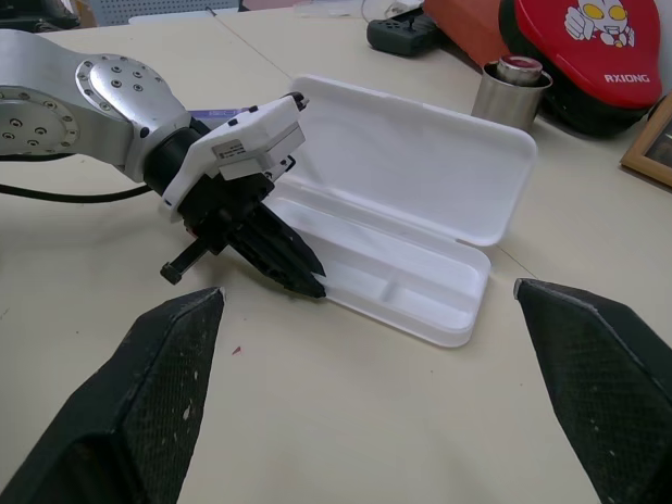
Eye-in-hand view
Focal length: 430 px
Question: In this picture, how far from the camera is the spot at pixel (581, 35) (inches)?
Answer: Approximately 19.8 inches.

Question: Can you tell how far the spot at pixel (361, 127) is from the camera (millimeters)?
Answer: Approximately 323 millimeters.

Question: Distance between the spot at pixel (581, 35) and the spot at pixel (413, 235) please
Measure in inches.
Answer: Approximately 14.6 inches.

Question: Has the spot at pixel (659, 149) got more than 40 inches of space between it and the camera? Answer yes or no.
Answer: No.

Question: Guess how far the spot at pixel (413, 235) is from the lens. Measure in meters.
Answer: Approximately 0.341 meters.

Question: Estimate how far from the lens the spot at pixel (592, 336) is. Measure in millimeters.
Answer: Approximately 74 millimeters.

